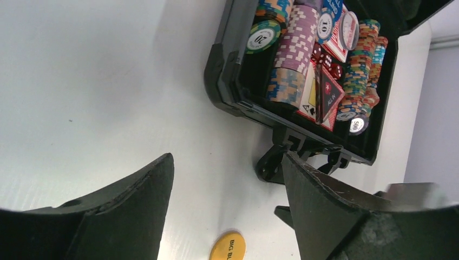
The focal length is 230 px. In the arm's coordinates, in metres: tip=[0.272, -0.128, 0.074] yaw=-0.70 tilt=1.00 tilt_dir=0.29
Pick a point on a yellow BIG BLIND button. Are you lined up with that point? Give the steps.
Yellow BIG BLIND button: pixel (228, 250)
Where the gripper would land if lowered straight down: (178, 145)
Gap right in the image ≈ 0.056 m
Gap up in the image ≈ -0.120 m
Image right, in the arm's axes = (cos(yaw), sin(yaw)) = (cos(-0.70), sin(-0.70)) = (0.765, -0.644)
Image up, in the arm's axes = (-sin(yaw), cos(yaw)) = (0.644, 0.765)
Move = gap right × image right + gap up × image up = 0.056 × (0.765, -0.644) + (-0.120) × (0.644, 0.765) = (-0.034, -0.128) m
New position = tip + move = (0.272, -0.128) + (-0.034, -0.128) = (0.238, -0.256) m
Distance to move = √((-0.034)² + (-0.128)²) = 0.132 m
Lined up (within 0.02 m)? 0.132 ≥ 0.02, so no
